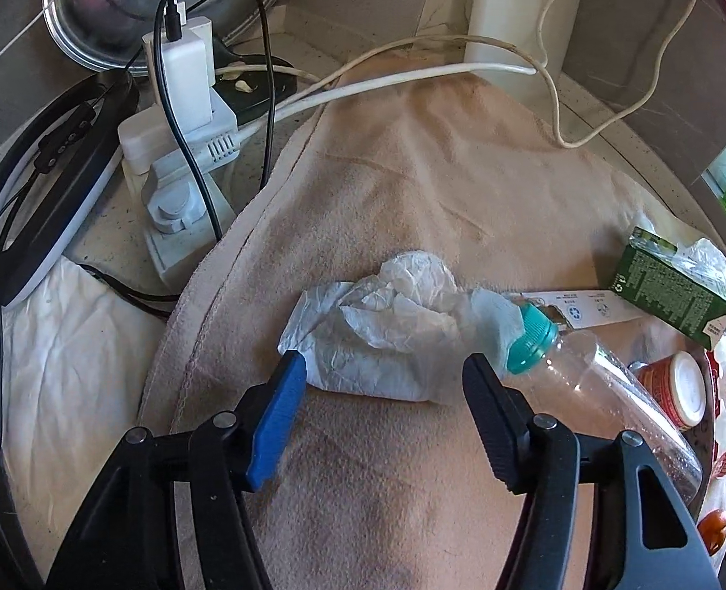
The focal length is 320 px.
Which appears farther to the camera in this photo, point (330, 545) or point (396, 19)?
point (396, 19)

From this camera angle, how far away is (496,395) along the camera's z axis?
0.086 meters

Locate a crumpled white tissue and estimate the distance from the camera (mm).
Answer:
(380,333), 147 mm

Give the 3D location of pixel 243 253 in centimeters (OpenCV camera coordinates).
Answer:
(-6.2, -2.1, 15.6)

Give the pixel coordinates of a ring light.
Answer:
(43, 192)

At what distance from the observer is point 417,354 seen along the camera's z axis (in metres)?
0.146

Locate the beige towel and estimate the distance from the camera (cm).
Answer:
[432, 168], 21.2 cm

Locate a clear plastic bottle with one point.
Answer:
(609, 394)

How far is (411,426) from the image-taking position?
0.140 metres

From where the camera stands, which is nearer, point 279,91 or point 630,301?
point 630,301

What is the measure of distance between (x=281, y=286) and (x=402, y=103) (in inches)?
7.40

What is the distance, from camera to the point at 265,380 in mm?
139

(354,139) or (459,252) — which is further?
(354,139)

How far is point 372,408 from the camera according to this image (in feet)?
0.462

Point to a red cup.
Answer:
(676, 385)

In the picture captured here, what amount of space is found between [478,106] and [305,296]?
22.8 cm

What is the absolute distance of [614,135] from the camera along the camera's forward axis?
0.329 meters

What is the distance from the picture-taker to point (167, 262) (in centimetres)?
14.1

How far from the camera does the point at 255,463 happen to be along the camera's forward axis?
0.067 metres

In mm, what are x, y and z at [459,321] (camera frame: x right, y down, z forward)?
(46, 13, 147)

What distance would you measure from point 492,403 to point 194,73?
0.186 metres

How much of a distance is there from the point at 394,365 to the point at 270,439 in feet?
0.250

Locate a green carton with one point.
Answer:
[665, 281]
